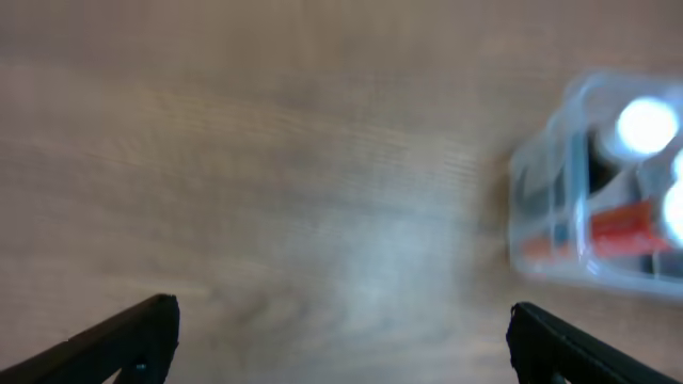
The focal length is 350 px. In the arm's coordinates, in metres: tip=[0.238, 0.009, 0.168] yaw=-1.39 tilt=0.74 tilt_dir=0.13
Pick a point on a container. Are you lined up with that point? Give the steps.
Container: at (560, 235)
Going straight down, the gripper lands at: (329, 301)
Error right in the image ≈ 0.135 m
Error up in the image ≈ 0.040 m
Image right, in the arm's axes = (cos(yaw), sin(yaw)) = (cos(-1.39), sin(-1.39)) = (0.180, -0.984)
Image up, in the arm's axes = (-sin(yaw), cos(yaw)) = (0.984, 0.180)
Move = error right * image right + error up * image up = 0.135 * (0.180, -0.984) + 0.040 * (0.984, 0.180) = (0.064, -0.126) m
Goal = tip + move = (0.238, 0.009) + (0.064, -0.126) = (0.302, -0.117) m
Length of the move = sqrt(0.064^2 + (-0.126)^2) = 0.141 m
Lined up (within 0.02 m)? 0.141 >= 0.02, so no
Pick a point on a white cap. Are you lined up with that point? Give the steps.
White cap: at (644, 131)
Going straight down, the gripper lands at: (329, 301)
Error right in the image ≈ 0.169 m
Error up in the image ≈ 0.093 m
Image right, in the arm's axes = (cos(yaw), sin(yaw)) = (cos(-1.39), sin(-1.39)) = (0.180, -0.984)
Image up, in the arm's axes = (-sin(yaw), cos(yaw)) = (0.984, 0.180)
Move = error right * image right + error up * image up = 0.169 * (0.180, -0.984) + 0.093 * (0.984, 0.180) = (0.122, -0.150) m
Goal = tip + move = (0.238, 0.009) + (0.122, -0.150) = (0.360, -0.141) m
Length of the move = sqrt(0.122^2 + (-0.150)^2) = 0.193 m
Lined up (within 0.02 m)? 0.193 >= 0.02, so no
